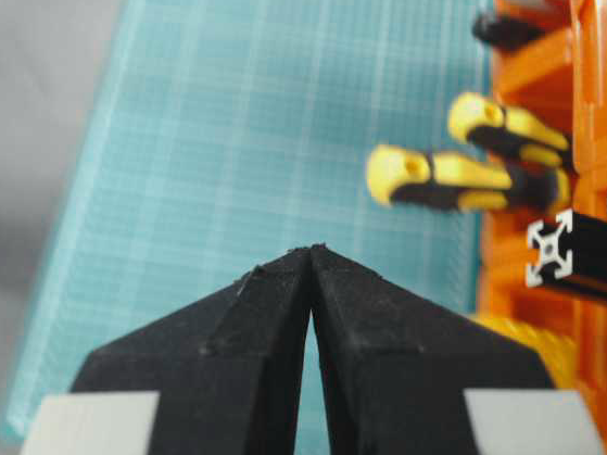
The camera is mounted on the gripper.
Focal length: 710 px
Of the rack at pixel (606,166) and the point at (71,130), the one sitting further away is the point at (71,130).
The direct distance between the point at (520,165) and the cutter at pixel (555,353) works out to 8.8 cm.
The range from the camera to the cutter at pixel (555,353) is 31.1 cm.
